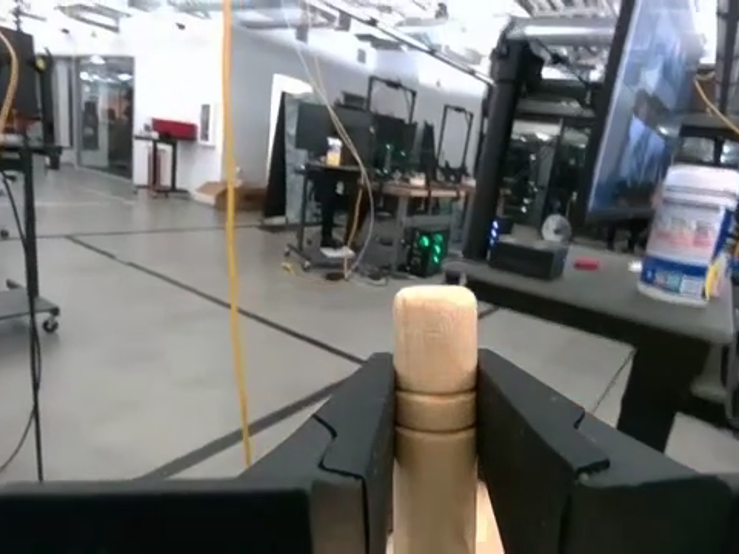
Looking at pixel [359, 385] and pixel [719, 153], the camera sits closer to pixel [359, 385].
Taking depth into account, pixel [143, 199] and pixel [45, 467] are 5.23 metres apart.
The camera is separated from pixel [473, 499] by 0.10 metres.
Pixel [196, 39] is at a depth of 5.97 metres.
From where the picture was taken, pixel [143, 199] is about 6.35 metres away.
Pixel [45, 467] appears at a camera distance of 1.70 metres.
